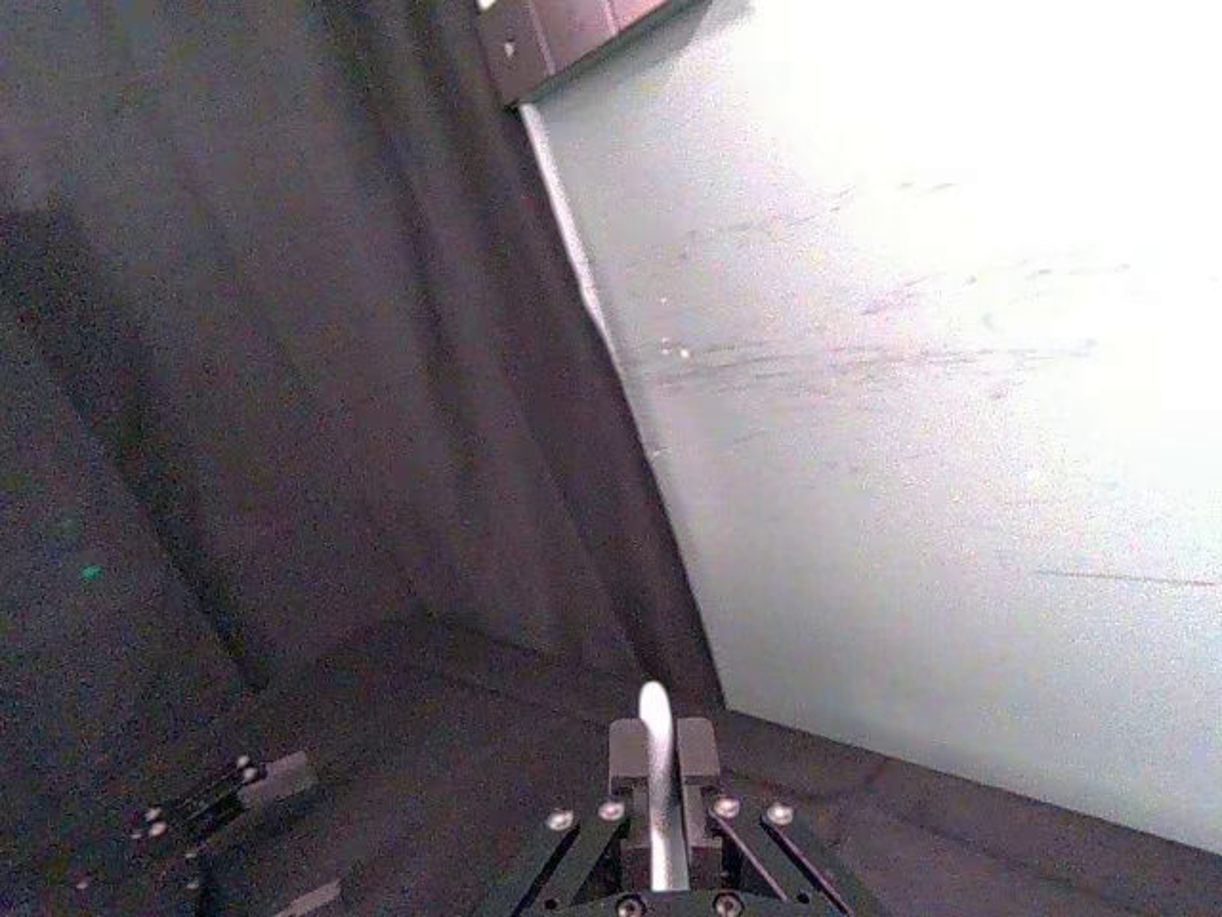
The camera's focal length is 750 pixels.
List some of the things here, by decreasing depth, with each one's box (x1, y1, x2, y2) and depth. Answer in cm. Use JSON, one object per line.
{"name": "black curtain", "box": [0, 0, 720, 701], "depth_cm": 74.5}
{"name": "whiteboard", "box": [538, 0, 1222, 852], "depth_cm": 61.6}

